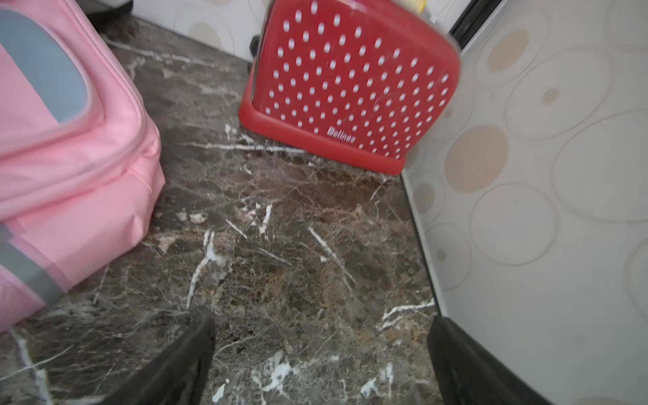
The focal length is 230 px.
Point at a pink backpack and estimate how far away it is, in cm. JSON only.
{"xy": [82, 178], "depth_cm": 17.3}
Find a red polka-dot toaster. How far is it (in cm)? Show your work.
Pixel: (354, 78)
Edges: (258, 50), (446, 104)
Span in the image = sqrt((446 - 258)^2 + (104 - 50)^2) = 196 px
Actual span: about 24.6 cm
Distance from the camera = focal length * actual span / span in the image = 230 * 24.6 / 196 = 28.9 cm
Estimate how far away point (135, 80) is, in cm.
30.0
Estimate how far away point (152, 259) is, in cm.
20.6
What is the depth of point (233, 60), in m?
0.410
